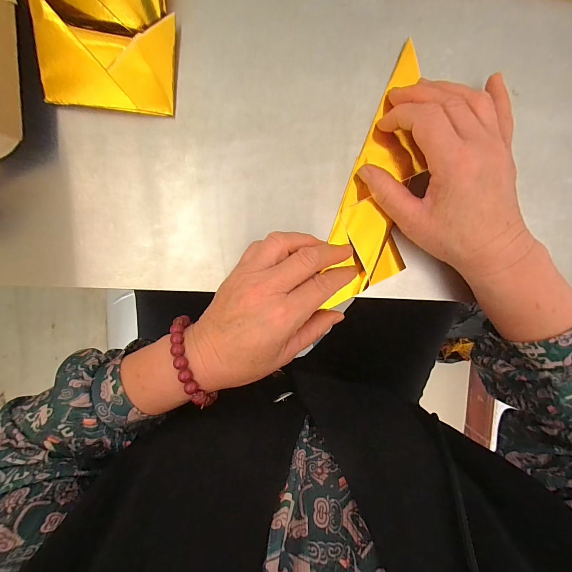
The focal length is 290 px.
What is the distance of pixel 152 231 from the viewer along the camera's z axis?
0.824 feet

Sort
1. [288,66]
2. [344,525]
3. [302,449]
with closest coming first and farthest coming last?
1. [344,525]
2. [302,449]
3. [288,66]

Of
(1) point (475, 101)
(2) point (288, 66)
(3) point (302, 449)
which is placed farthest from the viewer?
(2) point (288, 66)

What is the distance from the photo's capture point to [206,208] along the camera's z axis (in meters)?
0.255

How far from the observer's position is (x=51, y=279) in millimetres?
699

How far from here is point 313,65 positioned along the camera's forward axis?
10.14 inches

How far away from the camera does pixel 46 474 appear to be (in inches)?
7.80

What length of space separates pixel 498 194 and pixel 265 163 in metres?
0.177

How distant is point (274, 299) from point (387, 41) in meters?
0.237

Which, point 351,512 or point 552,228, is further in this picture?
point 552,228

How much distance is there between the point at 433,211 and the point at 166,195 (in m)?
0.215

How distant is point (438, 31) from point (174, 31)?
21.6cm

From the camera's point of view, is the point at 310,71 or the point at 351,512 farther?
the point at 310,71

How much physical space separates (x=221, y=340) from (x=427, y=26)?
0.307 metres

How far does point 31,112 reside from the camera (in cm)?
24.2

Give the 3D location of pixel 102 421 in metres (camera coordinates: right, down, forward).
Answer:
(-0.144, 0.106, 0.219)

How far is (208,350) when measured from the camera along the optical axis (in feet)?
0.702

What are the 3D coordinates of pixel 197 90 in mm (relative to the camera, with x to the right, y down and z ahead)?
(-75, -162, 253)

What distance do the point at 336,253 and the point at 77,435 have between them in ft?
0.817

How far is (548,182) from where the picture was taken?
27.3 cm

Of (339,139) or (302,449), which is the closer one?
(302,449)

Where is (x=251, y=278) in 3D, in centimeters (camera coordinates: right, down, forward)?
(-2.7, -0.5, 21.8)

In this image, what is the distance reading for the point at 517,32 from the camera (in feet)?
0.875
